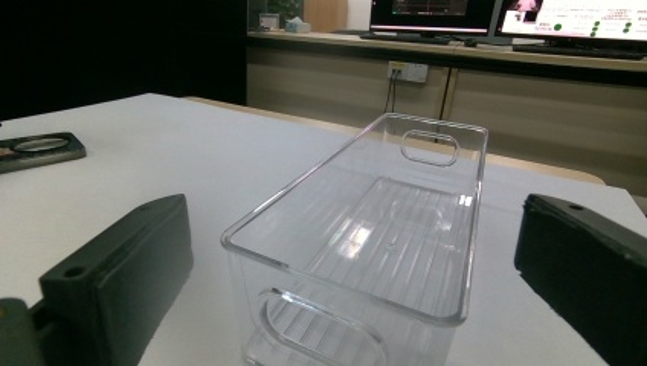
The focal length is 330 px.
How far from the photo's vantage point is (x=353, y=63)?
61.23 inches

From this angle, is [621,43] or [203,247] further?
[621,43]

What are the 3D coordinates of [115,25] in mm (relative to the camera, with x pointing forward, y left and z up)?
(1109, 701, 530)

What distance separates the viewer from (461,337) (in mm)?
186

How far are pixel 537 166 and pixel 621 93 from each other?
111.5 centimetres

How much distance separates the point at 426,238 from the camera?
0.888 ft

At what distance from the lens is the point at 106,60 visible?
1.09 m

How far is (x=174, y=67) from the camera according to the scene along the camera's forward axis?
142.6 cm

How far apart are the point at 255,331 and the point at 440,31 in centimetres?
185.3

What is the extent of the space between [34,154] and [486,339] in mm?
460

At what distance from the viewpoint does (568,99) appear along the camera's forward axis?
1284 mm

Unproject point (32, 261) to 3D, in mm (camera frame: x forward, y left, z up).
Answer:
(225, 199, -54)

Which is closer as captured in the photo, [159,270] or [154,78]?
[159,270]

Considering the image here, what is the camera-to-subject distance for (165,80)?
1390 mm

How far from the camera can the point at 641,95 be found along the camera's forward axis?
119.3 centimetres

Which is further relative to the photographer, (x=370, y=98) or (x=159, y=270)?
(x=370, y=98)

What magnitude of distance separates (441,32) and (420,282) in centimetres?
176.4

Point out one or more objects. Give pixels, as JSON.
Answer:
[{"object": "clear bin", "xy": [366, 229]}]
